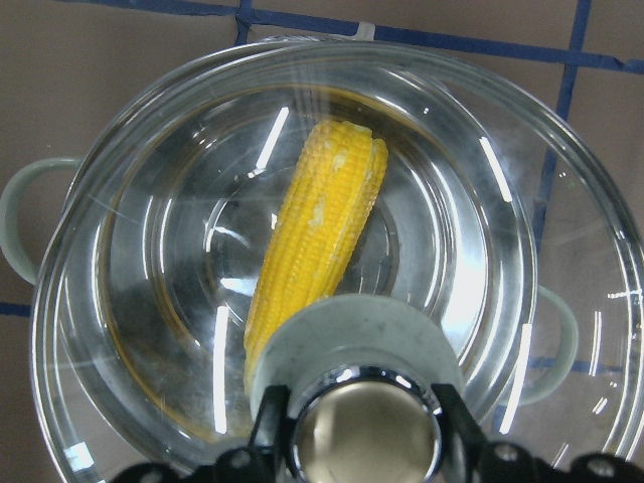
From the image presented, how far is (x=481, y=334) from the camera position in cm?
27.0

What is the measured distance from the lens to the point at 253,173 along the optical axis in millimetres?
270

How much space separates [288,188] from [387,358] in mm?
159

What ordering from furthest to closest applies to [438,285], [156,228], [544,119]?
[438,285] → [156,228] → [544,119]

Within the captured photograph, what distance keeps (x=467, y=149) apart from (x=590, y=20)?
20.5 cm

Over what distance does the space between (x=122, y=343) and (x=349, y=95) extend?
15.9 cm

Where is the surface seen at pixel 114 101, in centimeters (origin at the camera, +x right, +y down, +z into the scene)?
(-15.6, -10.0, 33.9)

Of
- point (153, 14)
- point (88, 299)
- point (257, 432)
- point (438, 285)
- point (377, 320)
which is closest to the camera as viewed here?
point (257, 432)

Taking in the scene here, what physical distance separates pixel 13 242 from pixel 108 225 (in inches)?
3.01

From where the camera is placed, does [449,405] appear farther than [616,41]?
No

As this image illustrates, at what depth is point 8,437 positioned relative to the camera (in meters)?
0.387

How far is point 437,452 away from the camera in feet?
0.420

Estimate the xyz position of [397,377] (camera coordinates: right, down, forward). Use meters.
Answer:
(0.020, 0.039, 0.131)

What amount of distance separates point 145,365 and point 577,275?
0.293 meters

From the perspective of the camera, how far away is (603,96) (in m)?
0.345

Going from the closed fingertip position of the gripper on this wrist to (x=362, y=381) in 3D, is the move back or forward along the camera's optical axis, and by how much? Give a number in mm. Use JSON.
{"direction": "back", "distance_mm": 31}

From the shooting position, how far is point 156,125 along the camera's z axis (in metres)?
0.177

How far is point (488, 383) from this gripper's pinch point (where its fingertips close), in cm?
12.5

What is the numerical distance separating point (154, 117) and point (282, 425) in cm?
11.8

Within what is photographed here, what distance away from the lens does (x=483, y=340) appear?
26.8 cm

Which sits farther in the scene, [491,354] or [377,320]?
[491,354]

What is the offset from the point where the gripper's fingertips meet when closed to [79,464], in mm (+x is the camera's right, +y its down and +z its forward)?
(-112, 33, 30)

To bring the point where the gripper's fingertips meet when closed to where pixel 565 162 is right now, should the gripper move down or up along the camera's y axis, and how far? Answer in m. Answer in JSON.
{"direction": "up", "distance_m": 0.090}

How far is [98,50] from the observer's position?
33.2 cm

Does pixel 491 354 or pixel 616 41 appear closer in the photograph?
pixel 491 354

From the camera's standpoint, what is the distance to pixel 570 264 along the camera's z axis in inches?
13.18

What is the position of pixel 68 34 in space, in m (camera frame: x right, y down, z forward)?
(-0.185, -0.145, 0.330)
